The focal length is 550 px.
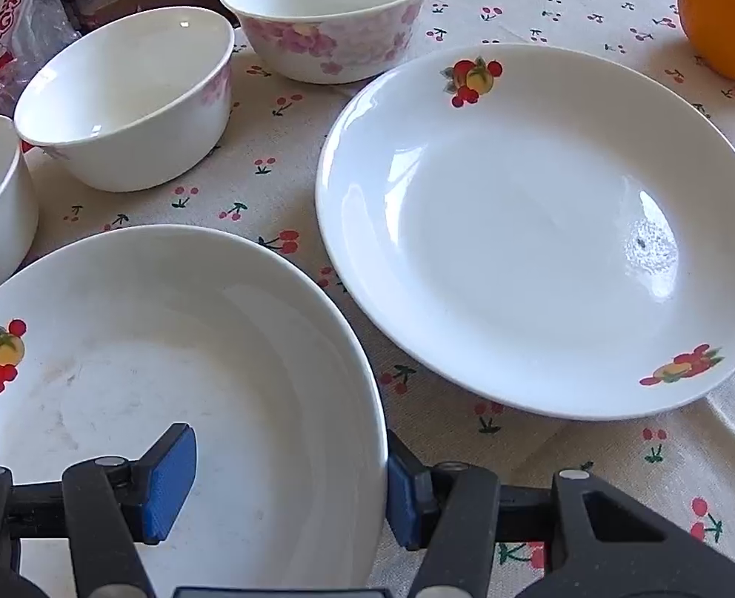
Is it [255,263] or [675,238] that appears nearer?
[255,263]

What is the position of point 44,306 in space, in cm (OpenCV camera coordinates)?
(-11.3, 0.2, 17.1)

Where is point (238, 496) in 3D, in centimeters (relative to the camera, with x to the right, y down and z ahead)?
(-3.5, 5.5, 14.5)

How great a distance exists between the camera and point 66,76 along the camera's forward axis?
0.802ft

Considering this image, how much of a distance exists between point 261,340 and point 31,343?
0.286 feet

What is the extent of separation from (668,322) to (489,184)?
9.7cm

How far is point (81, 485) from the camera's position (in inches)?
3.16

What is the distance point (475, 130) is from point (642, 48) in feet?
0.502

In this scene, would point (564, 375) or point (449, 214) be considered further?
point (449, 214)

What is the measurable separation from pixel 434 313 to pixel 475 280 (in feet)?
0.075

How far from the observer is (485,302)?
206mm

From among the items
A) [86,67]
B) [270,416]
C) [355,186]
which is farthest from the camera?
[86,67]

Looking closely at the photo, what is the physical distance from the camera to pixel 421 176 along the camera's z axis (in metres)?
0.235

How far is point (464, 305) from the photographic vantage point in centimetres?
20.5

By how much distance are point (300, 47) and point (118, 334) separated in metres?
0.156

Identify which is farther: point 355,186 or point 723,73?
point 723,73

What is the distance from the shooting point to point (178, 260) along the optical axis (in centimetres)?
17.4

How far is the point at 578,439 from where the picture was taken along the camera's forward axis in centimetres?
17.4

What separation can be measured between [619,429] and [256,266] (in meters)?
0.134

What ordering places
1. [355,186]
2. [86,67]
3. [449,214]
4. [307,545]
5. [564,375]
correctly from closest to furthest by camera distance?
[307,545] < [564,375] < [355,186] < [449,214] < [86,67]

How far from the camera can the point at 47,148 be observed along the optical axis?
201mm

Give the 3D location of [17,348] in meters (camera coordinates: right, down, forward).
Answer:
(-0.123, 0.017, 0.167)

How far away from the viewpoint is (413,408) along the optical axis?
185 mm
